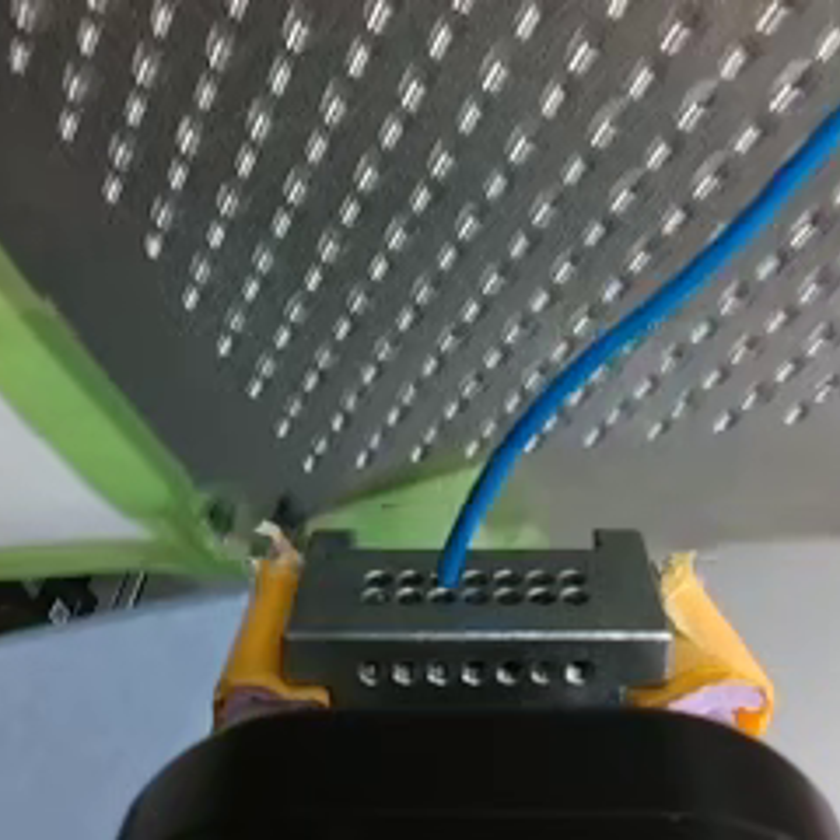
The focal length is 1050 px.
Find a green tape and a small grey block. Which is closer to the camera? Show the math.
Green tape: at (29, 316), depth ≈ 32.6 cm
Small grey block: at (481, 607), depth ≈ 11.9 cm
Comparison: 11.9 < 32.6
Closer: small grey block
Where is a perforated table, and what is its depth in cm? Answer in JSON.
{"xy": [288, 211], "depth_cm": 28.0}
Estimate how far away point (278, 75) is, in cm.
24.7
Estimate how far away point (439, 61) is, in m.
0.239
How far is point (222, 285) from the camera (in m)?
0.303
